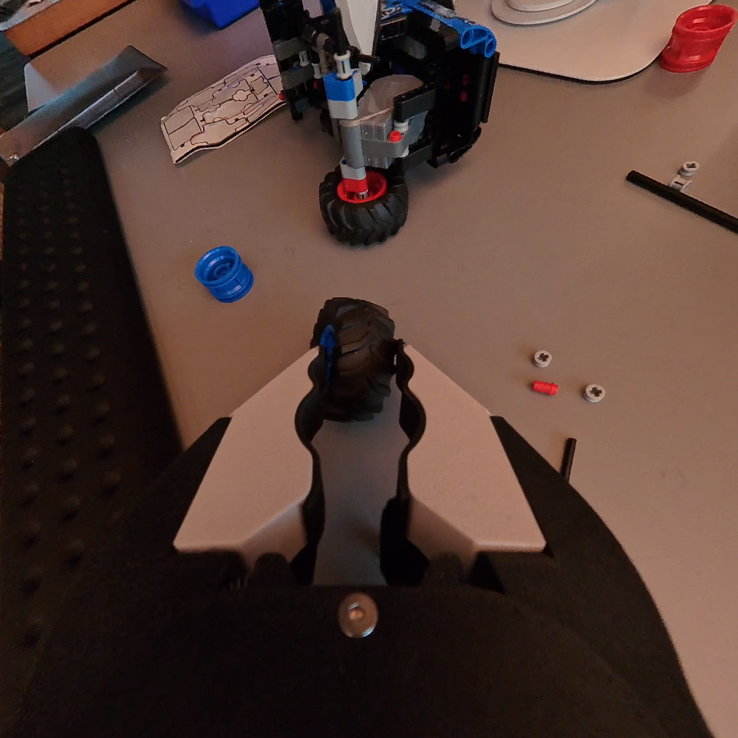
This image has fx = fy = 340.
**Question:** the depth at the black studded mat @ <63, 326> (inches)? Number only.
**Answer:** 8.7

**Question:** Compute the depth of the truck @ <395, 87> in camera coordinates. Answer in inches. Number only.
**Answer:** 7.2

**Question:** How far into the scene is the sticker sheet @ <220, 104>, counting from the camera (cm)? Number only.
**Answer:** 33.8

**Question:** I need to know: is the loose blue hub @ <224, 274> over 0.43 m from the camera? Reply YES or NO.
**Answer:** NO.

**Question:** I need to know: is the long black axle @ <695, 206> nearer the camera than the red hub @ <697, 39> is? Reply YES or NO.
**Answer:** YES.

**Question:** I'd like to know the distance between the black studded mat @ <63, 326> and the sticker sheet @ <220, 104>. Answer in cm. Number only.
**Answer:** 26.5

